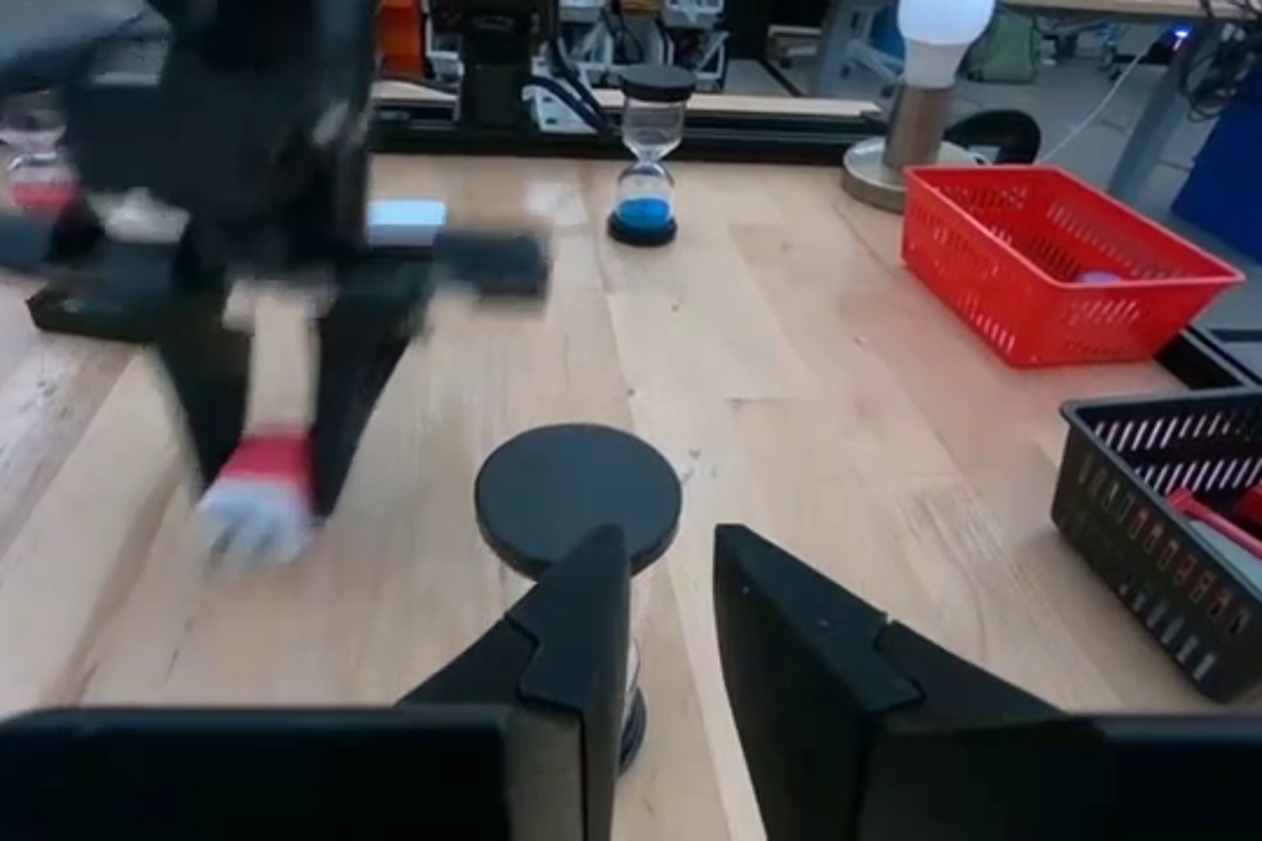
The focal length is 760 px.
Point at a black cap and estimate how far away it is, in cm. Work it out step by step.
Position in the image: (655, 82)
Opposite edges: (622, 82), (695, 82)
Size in pixels = 695 - 622 = 73 px
True size ≈ 4.2 cm
Depth = focal length · true size / size in pixels = 760 · 4.2 / 73 = 43.7 cm
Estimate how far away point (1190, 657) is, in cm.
24.7
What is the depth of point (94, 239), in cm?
23.6
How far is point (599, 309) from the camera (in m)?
0.419
